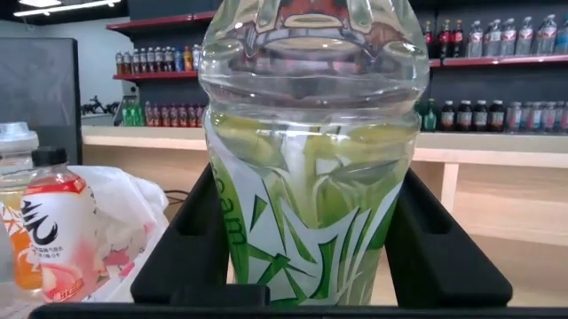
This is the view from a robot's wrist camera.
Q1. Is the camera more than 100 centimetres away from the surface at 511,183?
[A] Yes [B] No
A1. B

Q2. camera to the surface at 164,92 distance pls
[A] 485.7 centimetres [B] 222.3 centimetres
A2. B

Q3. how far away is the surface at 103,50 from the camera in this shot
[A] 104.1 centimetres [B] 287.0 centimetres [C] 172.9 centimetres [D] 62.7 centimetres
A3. B

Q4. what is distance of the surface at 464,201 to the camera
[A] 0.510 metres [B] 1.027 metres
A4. A

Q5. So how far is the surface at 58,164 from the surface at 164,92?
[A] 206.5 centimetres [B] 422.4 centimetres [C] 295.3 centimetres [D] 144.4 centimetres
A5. A

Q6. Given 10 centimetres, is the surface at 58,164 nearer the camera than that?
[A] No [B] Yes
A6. A

